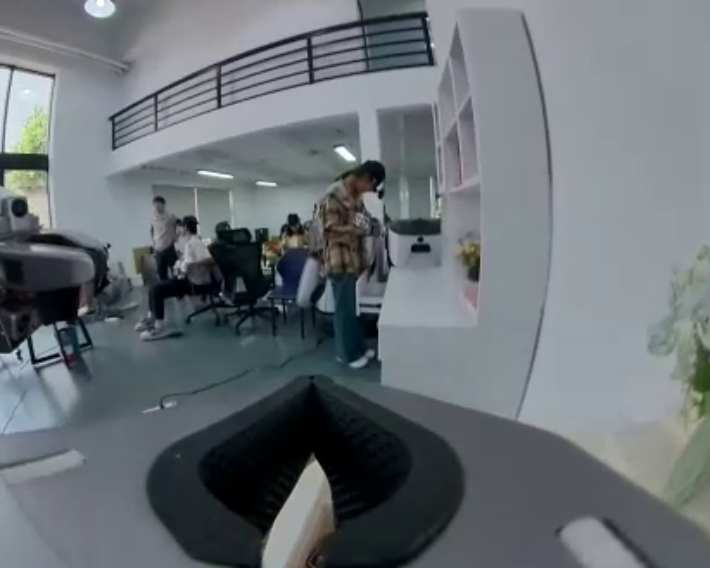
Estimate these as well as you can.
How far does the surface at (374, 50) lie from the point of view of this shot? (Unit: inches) 98.8 in.
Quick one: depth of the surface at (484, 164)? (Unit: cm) 79.1 cm.
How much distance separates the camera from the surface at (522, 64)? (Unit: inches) 25.8 in.
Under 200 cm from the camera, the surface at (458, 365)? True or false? True.
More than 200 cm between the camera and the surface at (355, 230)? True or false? False.
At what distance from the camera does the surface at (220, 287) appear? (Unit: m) 2.581 m.
